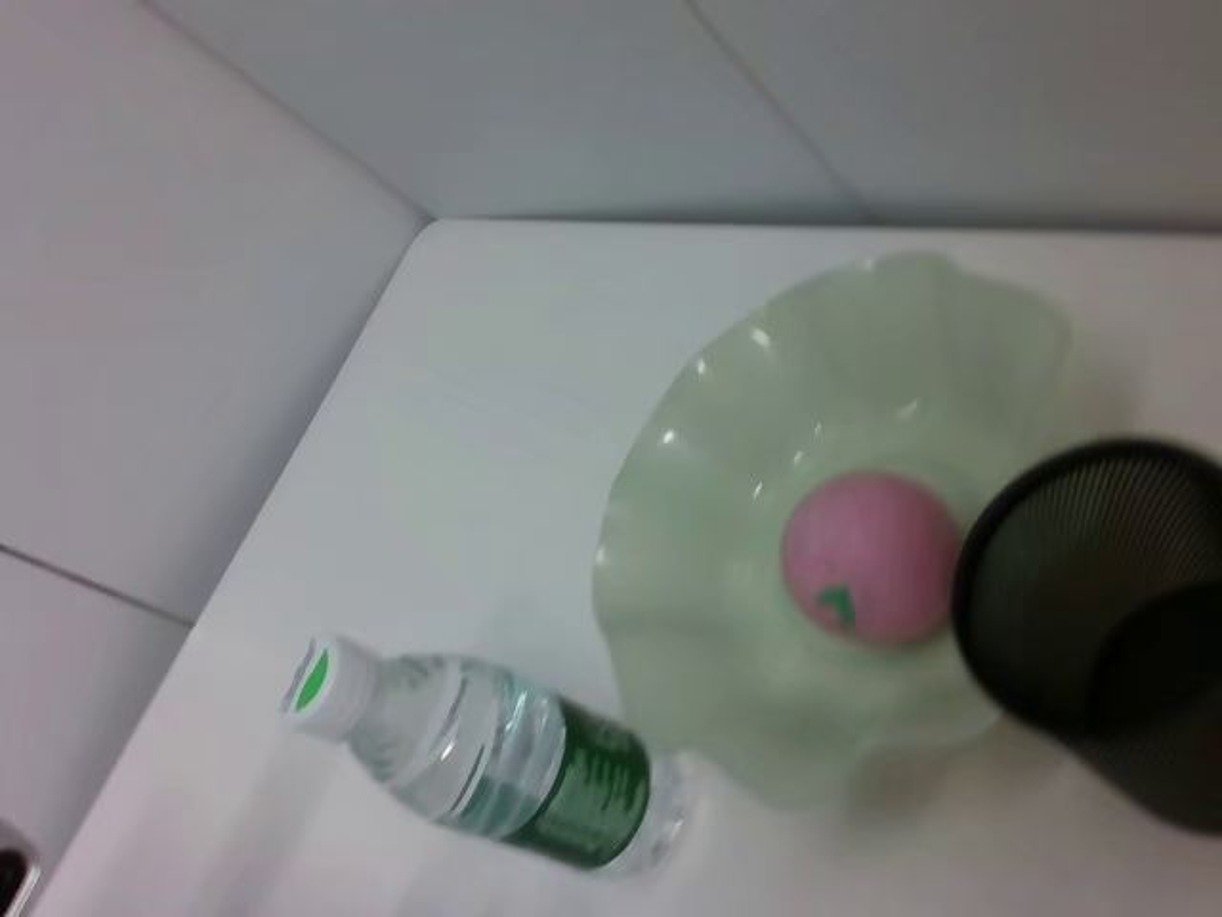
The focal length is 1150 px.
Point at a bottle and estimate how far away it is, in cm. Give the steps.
Location: (468, 744)
Edges: (451, 828), (522, 678)
Size in the image = sqrt((522 - 451)**2 + (828 - 678)**2) = 166 px
Actual size ~ 5.8 cm
Distance from the camera = focal length * actual size / size in the image = 1150 * 5.8 / 166 = 40.2 cm
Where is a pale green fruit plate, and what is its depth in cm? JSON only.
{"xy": [909, 363], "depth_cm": 48.1}
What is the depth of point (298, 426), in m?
0.874
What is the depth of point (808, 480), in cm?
51.0
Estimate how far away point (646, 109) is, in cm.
57.8
